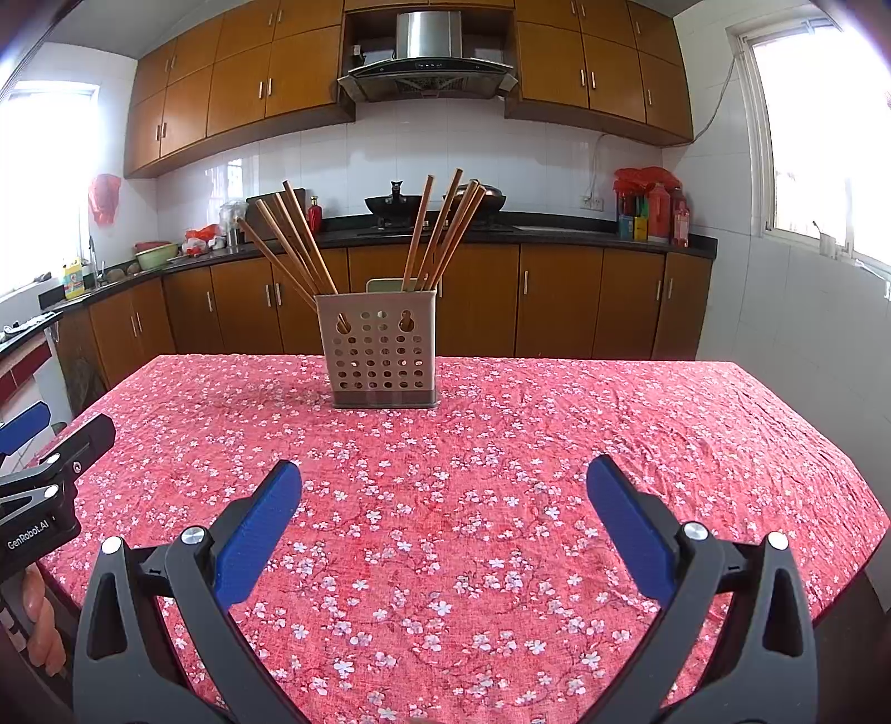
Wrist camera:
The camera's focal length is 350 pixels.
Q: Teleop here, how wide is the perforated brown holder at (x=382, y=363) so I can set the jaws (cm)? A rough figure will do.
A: 13 centimetres.
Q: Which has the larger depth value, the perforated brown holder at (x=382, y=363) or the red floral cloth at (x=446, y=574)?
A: The perforated brown holder.
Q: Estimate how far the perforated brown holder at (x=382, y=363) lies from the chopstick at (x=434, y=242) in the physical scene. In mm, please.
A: 151 millimetres.
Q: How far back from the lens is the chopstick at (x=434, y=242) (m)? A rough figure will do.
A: 0.33 metres.
